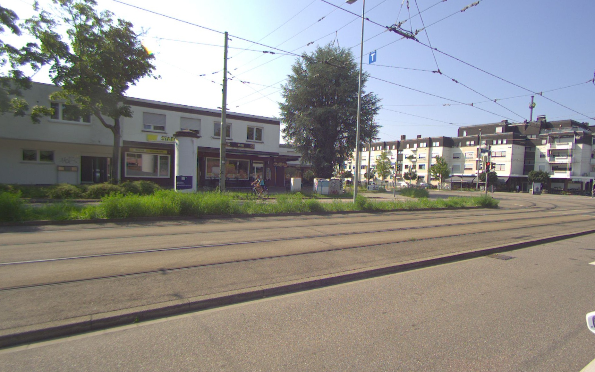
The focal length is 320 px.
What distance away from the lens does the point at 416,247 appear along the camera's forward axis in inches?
281

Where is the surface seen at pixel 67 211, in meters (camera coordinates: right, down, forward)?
(-6.44, 0.70, 8.79)

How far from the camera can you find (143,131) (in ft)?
82.9

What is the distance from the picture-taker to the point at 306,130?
44.9m

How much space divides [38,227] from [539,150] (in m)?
86.3

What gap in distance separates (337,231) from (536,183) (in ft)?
228

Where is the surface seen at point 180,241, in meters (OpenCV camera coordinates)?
(-2.56, 1.17, 6.89)

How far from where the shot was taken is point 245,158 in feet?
123

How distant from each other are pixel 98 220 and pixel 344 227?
705cm

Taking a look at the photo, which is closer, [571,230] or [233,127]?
[571,230]

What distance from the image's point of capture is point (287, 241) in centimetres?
711

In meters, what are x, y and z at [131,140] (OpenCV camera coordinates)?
(-13.07, -3.44, 24.82)

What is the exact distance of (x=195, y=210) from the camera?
10646 mm

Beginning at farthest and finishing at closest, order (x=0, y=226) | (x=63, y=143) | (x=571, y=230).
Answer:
(x=63, y=143) > (x=571, y=230) > (x=0, y=226)

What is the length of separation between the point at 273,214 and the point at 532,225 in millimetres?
9320

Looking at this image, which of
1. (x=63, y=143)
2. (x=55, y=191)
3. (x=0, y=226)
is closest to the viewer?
(x=0, y=226)

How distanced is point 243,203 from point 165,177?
18.8m

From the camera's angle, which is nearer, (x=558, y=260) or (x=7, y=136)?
(x=558, y=260)

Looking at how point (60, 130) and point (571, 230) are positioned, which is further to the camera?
point (60, 130)

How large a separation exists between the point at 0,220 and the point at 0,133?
706 inches

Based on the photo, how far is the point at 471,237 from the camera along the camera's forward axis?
8.58 metres

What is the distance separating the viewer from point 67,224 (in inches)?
325

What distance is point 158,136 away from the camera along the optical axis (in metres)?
25.9
